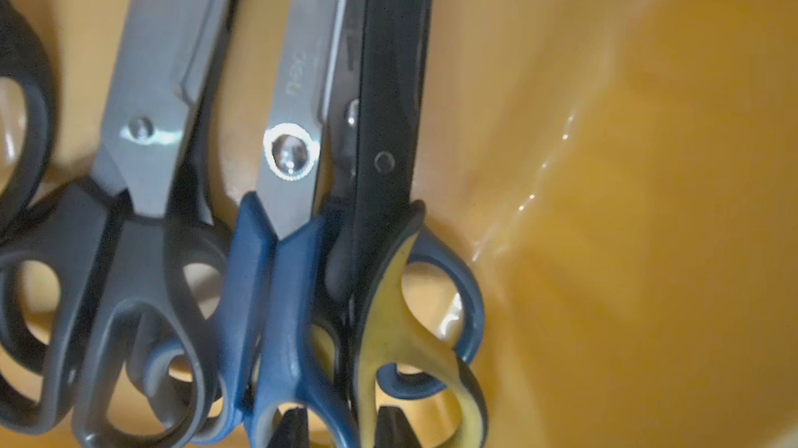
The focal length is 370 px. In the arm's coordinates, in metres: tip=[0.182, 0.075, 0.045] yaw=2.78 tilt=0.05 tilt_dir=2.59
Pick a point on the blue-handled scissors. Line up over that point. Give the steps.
Blue-handled scissors: pixel (286, 296)
Going straight down, the gripper lands at: (349, 404)
Error right in the picture ≈ -0.014 m
Error up in the picture ≈ 0.030 m
Picture right, in the arm's axes = (cos(yaw), sin(yaw)) = (cos(2.78), sin(2.78)) = (-0.935, 0.354)
Picture up, in the arm's axes = (-sin(yaw), cos(yaw)) = (-0.354, -0.935)
Move = error right × picture right + error up × picture up = -0.014 × (-0.935, 0.354) + 0.030 × (-0.354, -0.935) = (0.002, -0.033) m
Goal = tip + move = (0.182, 0.075) + (0.002, -0.033) = (0.184, 0.042) m
Length of the move = √(0.002² + (-0.033)²) = 0.033 m
Lined up to begin with (within 0.02 m)? 0.033 ≥ 0.02, so no
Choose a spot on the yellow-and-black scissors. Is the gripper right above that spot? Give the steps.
Yellow-and-black scissors: pixel (402, 319)
Going straight down, the gripper lands at: (349, 404)
Error right in the picture ≈ 0.014 m
Error up in the picture ≈ 0.020 m
Picture right, in the arm's axes = (cos(yaw), sin(yaw)) = (cos(2.78), sin(2.78)) = (-0.935, 0.354)
Picture up, in the arm's axes = (-sin(yaw), cos(yaw)) = (-0.354, -0.935)
Move = error right × picture right + error up × picture up = 0.014 × (-0.935, 0.354) + 0.020 × (-0.354, -0.935) = (-0.020, -0.014) m
Goal = tip + move = (0.182, 0.075) + (-0.020, -0.014) = (0.162, 0.061) m
Length of the move = √((-0.020)² + (-0.014)²) = 0.024 m
Lined up (within 0.02 m)? 0.024 ≥ 0.02, so no
